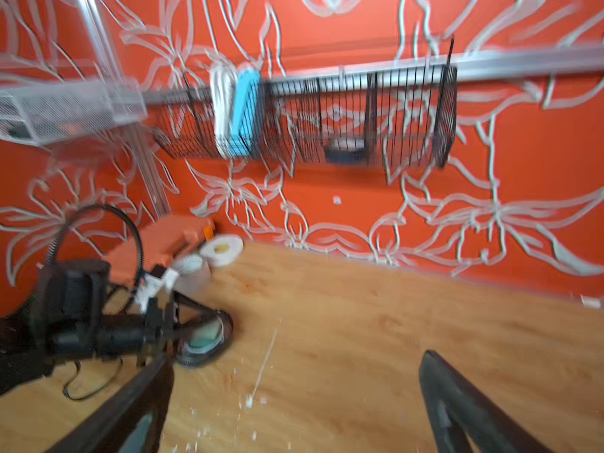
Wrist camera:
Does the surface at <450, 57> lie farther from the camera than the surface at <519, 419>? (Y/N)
Y

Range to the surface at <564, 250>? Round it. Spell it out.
Fifty-three centimetres

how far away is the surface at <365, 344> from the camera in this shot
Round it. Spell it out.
Forty-five centimetres

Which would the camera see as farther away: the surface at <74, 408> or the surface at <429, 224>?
The surface at <429, 224>

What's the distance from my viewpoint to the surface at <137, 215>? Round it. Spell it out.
Eighty-three centimetres

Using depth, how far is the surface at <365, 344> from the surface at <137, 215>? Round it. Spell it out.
Seventy-nine centimetres

